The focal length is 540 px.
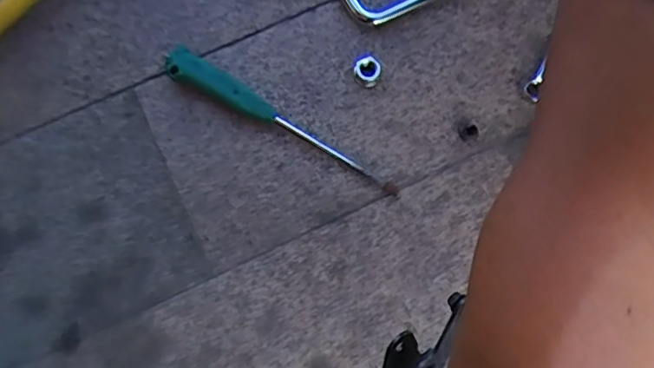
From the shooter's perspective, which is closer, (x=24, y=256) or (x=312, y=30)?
(x=24, y=256)

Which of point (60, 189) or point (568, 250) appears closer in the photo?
point (568, 250)

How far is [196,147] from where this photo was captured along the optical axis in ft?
1.67

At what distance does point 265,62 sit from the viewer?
21.06 inches

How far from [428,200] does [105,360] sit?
0.32m

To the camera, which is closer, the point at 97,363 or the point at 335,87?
the point at 97,363

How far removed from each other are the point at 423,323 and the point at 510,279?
0.34 m

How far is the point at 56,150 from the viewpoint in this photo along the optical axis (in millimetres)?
509

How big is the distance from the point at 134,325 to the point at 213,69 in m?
0.25

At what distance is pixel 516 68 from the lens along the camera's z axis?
528mm

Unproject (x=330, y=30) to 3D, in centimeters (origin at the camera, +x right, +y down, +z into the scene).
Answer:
(0.4, -15.6, 54.8)

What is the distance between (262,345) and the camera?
1.571 ft

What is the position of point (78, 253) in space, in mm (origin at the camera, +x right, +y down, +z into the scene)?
(-227, 64, 491)

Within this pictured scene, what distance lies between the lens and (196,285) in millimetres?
487

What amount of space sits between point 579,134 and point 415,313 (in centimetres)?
34.7

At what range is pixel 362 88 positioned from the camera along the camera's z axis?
1.738 feet

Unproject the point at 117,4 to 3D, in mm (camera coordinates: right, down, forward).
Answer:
(-210, -180, 539)

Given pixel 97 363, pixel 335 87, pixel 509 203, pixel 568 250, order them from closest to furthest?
pixel 568 250 < pixel 509 203 < pixel 97 363 < pixel 335 87

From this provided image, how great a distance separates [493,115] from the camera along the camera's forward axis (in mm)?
524

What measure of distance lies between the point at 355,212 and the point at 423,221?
6.5cm

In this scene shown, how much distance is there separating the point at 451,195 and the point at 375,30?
18.3cm

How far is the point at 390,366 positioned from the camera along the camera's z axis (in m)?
0.38

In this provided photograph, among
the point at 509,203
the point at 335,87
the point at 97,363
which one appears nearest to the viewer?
the point at 509,203
